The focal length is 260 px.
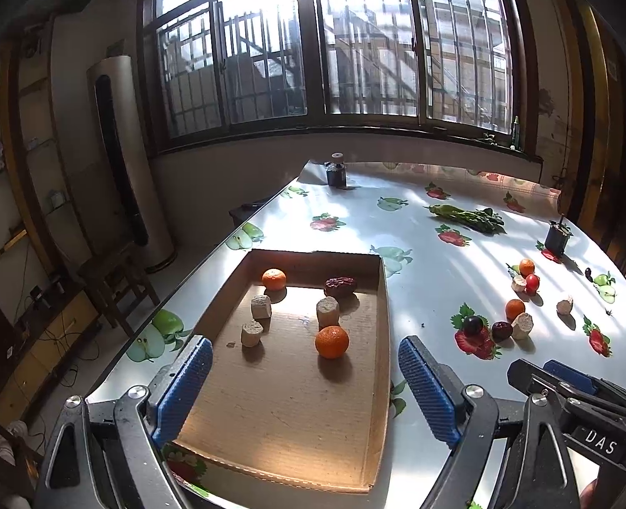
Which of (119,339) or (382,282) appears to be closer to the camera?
(382,282)

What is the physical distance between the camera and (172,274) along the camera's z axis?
1722mm

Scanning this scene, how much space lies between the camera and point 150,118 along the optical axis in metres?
1.492

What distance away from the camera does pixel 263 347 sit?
10.88 inches

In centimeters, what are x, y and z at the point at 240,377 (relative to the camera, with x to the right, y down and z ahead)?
(-7.7, 13.0, 24.3)

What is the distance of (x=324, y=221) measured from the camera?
0.545m

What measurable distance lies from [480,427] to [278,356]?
24.1 centimetres

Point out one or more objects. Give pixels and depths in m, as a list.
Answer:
- red date (340, 284): 0.327 m
- cardboard tray (380, 361): 0.241 m

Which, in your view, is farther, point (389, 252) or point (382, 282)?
point (389, 252)

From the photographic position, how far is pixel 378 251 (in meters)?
0.435

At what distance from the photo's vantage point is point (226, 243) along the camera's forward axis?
43.9 centimetres

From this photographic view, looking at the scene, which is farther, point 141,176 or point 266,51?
point 141,176

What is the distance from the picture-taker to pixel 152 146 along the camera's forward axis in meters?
1.604

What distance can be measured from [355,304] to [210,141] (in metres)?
1.617

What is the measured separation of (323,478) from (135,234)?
6.477 ft

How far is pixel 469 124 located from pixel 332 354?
1506 mm

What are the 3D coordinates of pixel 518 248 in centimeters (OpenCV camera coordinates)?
(43.8, -1.9, 41.7)

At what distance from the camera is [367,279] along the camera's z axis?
368 mm
